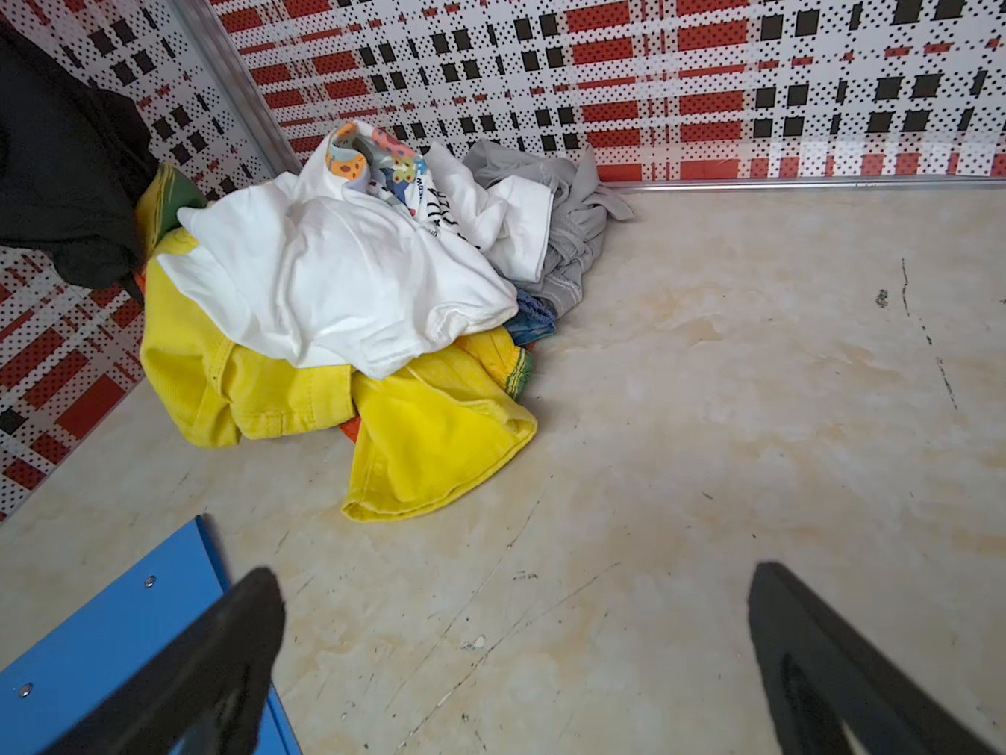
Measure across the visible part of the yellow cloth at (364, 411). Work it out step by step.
Physical size ≈ 28.3 cm
Edges: (145, 371), (527, 442)
Size in pixels = sqrt((527 - 145)^2 + (442 - 371)^2) = 389 px
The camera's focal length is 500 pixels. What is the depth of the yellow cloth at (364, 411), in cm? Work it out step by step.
Depth = focal length * physical size / size in pixels = 500 * 28.3 / 389 = 36.4 cm
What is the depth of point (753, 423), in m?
0.360
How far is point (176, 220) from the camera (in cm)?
38.1
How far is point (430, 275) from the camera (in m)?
0.378
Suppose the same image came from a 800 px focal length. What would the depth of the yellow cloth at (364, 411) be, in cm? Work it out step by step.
Depth = focal length * physical size / size in pixels = 800 * 28.3 / 389 = 58.2 cm
